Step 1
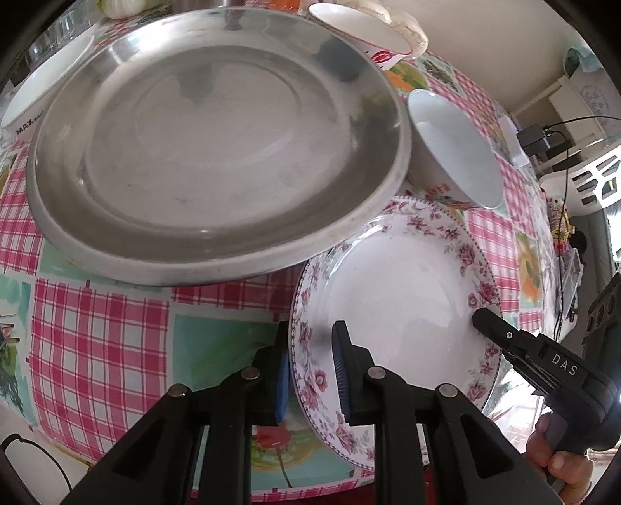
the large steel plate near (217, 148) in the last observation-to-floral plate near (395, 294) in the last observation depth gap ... 1.5 inches
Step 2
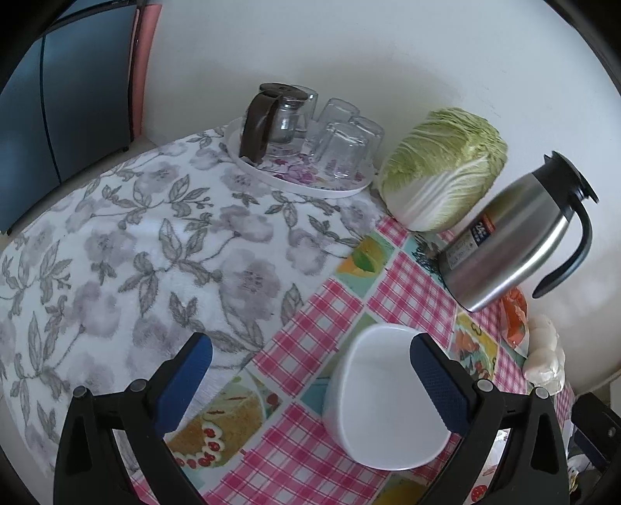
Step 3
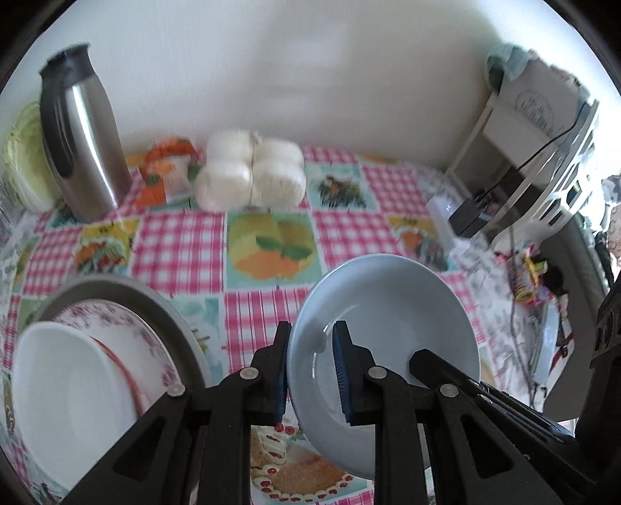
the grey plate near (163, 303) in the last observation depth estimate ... 6.9 inches
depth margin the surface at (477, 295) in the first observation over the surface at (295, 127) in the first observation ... 1.4 inches
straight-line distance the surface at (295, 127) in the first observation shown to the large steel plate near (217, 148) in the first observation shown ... 1.9 inches
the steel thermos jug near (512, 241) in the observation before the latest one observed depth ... 8.8 inches
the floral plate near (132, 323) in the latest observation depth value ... 6.4 inches
